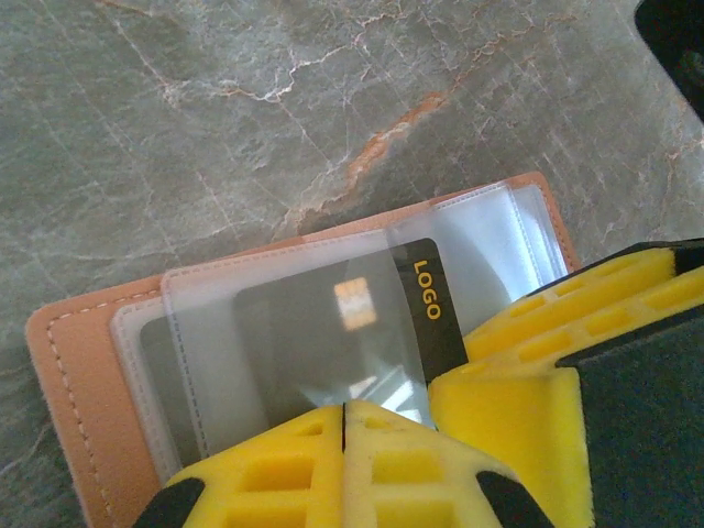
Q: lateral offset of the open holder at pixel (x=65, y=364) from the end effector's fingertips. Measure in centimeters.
Left 5.2 centimeters.
